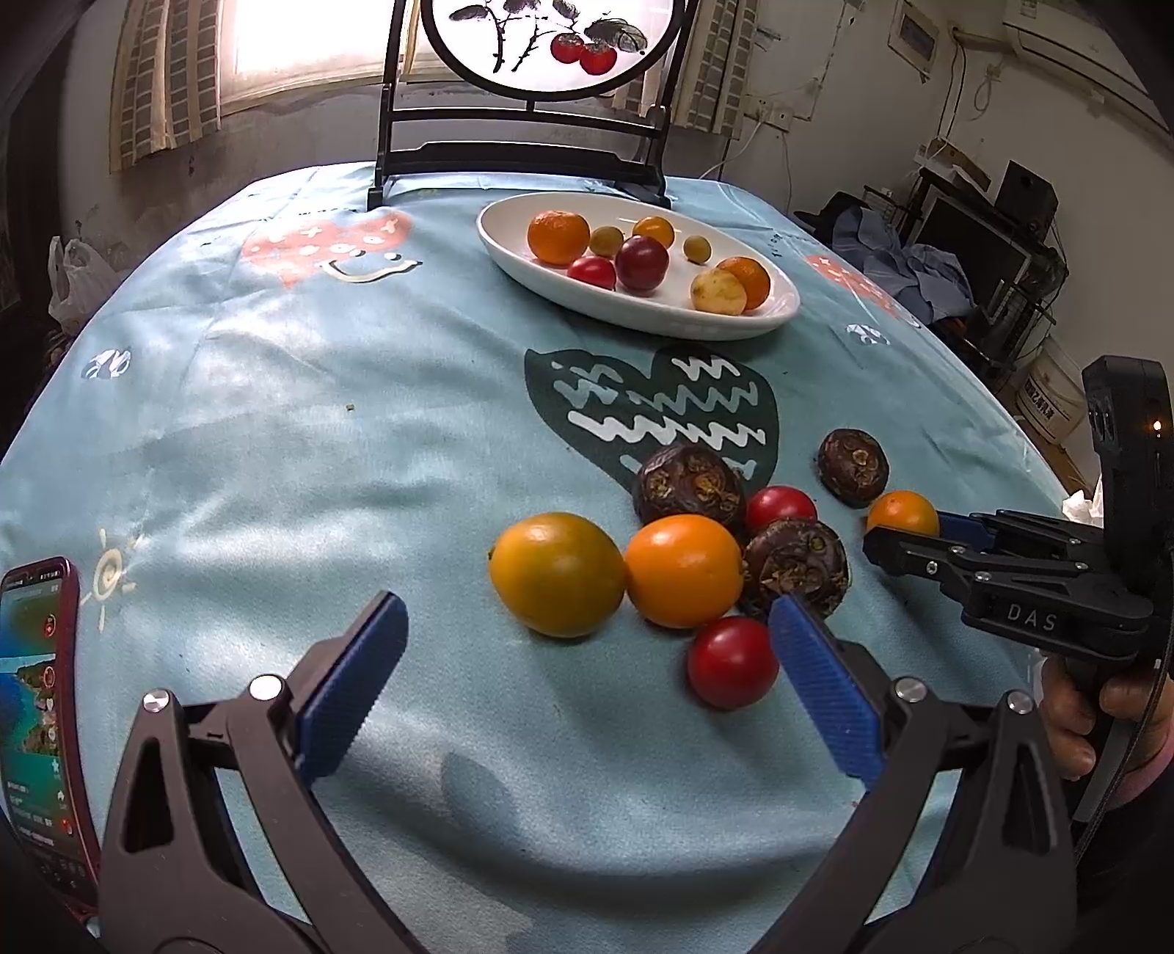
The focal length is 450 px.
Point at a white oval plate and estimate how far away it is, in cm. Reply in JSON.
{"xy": [658, 312], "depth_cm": 23.2}
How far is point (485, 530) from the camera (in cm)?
16.2
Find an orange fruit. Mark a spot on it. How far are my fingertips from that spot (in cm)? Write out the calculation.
Where the fingertips would meet: at (586, 583), depth ≈ 13.1 cm
Orange fruit: at (682, 561), depth ≈ 13.1 cm
Ahead = object depth − fingertip depth = 13.1 − 13.1 = 0.0 cm
Right of the fingertips ≈ 2.9 cm
Down from the fingertips ≈ -0.6 cm
Total distance = √(ahead² + right² + down²) = √(0.0² + 2.9² + (-0.6)²) = 3.0 cm
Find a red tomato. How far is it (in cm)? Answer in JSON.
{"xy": [731, 664], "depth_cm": 11.8}
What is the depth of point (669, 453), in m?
0.174
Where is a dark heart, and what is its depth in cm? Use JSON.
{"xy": [613, 412], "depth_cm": 21.2}
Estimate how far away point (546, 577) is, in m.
0.123
